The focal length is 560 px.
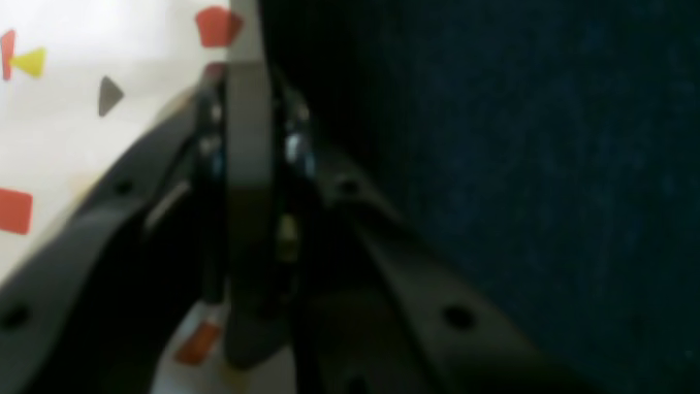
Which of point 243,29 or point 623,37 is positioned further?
point 623,37

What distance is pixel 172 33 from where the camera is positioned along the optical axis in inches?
4.05

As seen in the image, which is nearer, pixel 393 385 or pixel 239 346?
pixel 393 385

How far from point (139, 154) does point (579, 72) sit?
0.106 m

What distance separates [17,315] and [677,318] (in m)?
0.159

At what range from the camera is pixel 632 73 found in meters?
0.150

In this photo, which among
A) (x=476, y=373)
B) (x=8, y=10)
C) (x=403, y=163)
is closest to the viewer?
(x=476, y=373)

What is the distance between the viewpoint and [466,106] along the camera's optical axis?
127 mm

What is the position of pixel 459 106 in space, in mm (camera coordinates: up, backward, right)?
(20, -127, 23)

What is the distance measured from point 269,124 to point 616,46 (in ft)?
0.316

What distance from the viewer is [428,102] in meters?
0.123

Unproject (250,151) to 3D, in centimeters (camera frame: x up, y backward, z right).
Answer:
(0.8, -9.2, -1.7)

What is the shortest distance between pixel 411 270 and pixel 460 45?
6.8 cm

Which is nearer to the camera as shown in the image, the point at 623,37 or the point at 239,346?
the point at 239,346

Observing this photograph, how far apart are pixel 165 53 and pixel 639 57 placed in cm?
11.6

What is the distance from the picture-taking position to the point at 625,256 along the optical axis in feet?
0.504

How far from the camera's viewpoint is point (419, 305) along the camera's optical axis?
70 mm

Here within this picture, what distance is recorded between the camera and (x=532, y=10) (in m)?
0.135

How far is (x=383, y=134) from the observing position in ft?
0.392

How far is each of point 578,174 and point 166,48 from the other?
10.0cm

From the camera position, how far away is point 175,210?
0.082 meters

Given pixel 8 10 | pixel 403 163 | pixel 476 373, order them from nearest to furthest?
1. pixel 476 373
2. pixel 8 10
3. pixel 403 163

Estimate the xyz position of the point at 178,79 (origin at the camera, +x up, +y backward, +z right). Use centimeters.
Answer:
(2.3, -10.5, -3.4)
